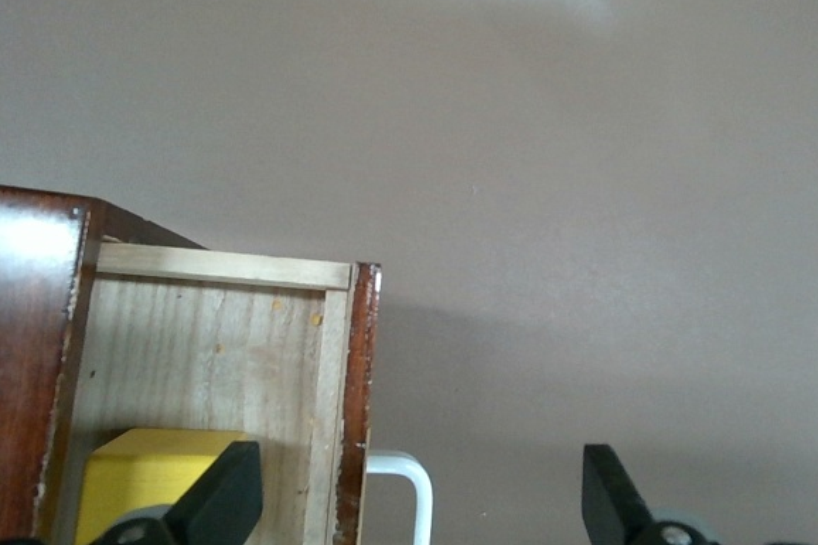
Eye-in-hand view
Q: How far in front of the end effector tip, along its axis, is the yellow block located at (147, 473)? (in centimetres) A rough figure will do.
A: around 3 centimetres
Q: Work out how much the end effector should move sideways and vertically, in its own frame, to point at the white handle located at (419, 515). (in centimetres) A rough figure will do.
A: left 1 centimetre and down 5 centimetres
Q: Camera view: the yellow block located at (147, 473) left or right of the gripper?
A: left
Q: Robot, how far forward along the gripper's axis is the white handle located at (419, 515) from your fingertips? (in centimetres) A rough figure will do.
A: around 7 centimetres
